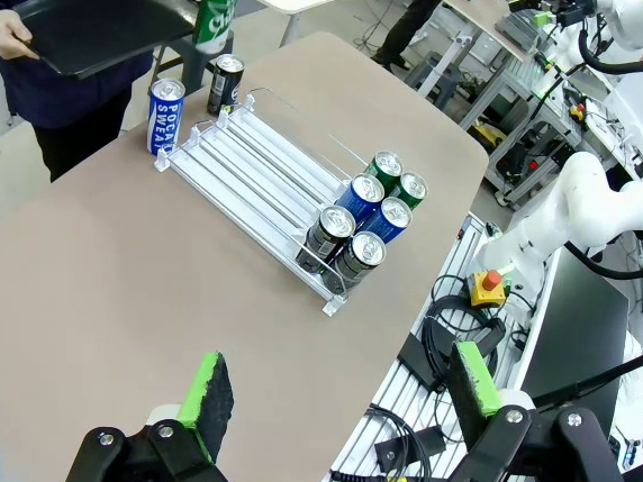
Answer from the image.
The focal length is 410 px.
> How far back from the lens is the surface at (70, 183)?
55.5cm
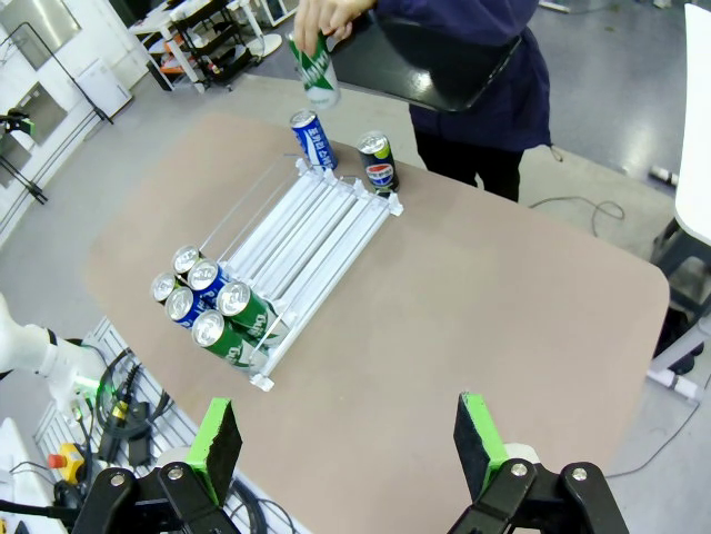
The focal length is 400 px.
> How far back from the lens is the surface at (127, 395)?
83.0cm
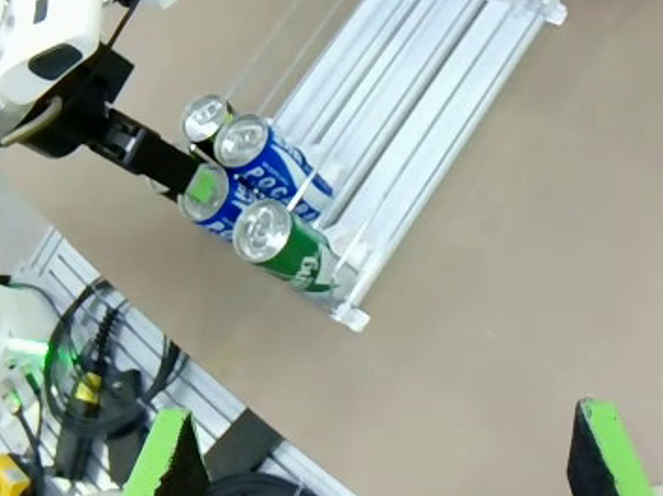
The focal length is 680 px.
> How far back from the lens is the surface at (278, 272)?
54.7cm
